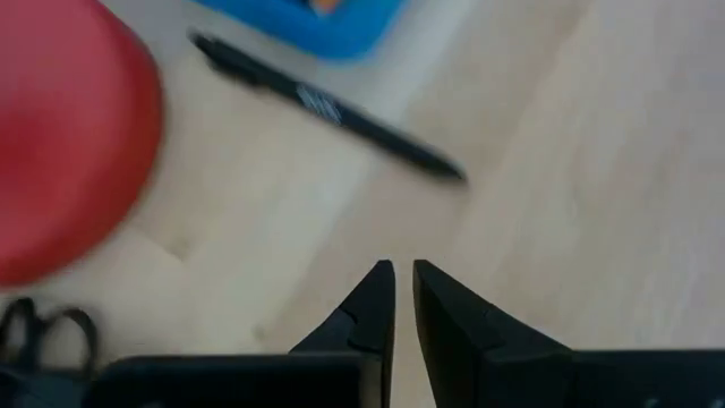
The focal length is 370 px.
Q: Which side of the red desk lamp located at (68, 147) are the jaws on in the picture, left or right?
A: right
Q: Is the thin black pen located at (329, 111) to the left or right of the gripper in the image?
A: left
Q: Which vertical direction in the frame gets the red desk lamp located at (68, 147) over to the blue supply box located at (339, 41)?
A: up
